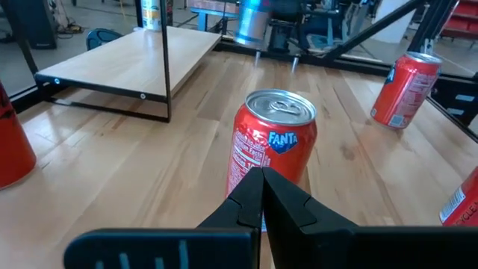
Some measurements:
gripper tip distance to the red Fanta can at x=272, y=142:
0.059 meters.
